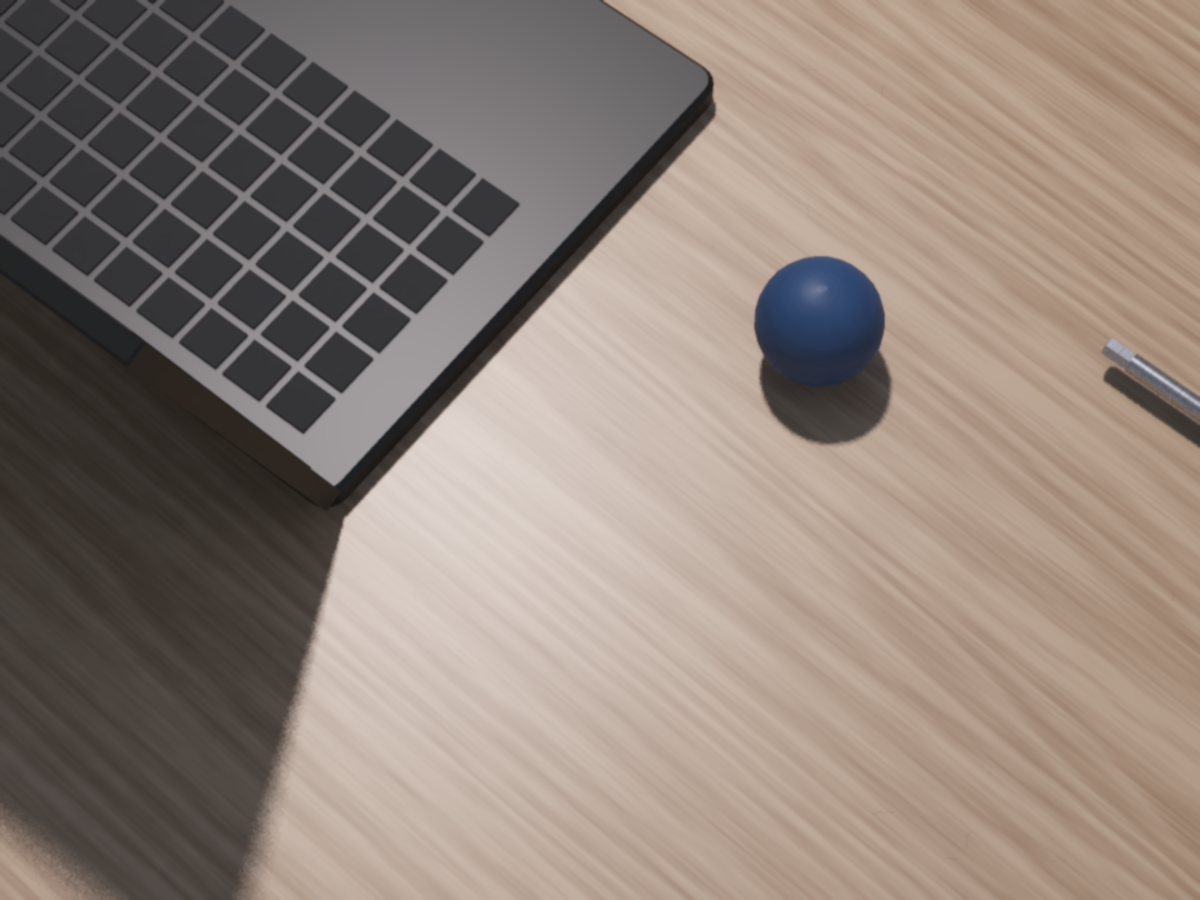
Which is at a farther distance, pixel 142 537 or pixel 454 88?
pixel 454 88

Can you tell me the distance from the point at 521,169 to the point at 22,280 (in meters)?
0.263

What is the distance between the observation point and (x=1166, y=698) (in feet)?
3.068

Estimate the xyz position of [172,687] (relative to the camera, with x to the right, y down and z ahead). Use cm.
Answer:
(-13.5, 7.5, 93.5)

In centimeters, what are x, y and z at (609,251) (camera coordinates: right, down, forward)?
(0.3, -6.7, 100.8)

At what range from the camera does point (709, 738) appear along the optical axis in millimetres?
928

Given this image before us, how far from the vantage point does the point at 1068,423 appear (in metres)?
0.979

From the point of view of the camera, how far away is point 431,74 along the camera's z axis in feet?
3.367

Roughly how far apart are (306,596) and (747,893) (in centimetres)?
17.0

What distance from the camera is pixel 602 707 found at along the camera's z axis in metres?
0.933

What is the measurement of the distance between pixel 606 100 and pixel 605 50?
0.021m

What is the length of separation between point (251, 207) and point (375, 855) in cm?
23.0

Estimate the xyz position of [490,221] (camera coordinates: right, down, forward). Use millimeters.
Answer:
(-37, -77, 998)

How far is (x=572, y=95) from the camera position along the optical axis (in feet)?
3.355

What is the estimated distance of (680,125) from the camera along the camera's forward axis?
3.344ft

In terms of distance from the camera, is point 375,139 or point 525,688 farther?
point 375,139

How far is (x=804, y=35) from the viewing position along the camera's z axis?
1049 millimetres

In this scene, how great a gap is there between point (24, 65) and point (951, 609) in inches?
14.56

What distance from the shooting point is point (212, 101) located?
1.020 m

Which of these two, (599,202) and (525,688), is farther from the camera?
(599,202)

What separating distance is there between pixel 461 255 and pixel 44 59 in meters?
0.165
